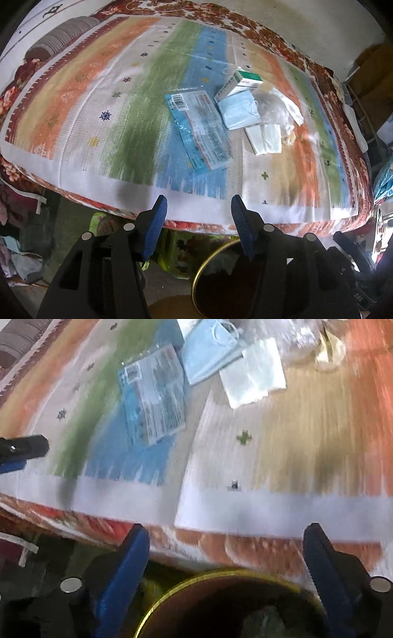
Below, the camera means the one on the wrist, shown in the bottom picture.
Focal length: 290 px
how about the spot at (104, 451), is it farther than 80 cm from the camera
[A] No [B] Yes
A
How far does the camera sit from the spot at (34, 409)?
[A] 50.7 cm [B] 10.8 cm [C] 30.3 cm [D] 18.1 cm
A
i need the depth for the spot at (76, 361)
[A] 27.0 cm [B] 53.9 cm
B
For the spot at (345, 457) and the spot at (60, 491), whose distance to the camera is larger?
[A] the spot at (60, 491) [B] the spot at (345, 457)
A
